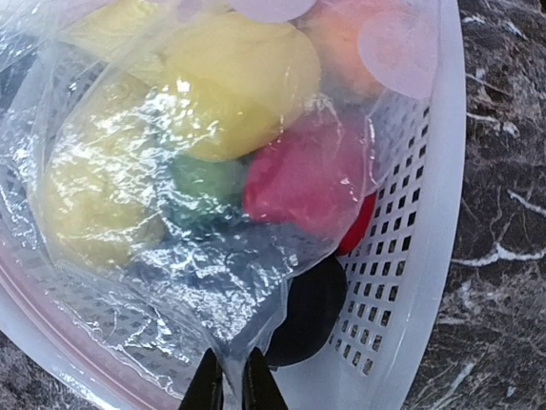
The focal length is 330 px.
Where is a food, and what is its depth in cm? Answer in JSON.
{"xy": [225, 99], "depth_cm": 13.1}
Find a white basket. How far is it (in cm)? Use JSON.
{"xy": [356, 382], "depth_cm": 10.7}
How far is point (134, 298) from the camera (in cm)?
14.3
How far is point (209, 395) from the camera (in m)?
0.067
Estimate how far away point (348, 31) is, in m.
0.133
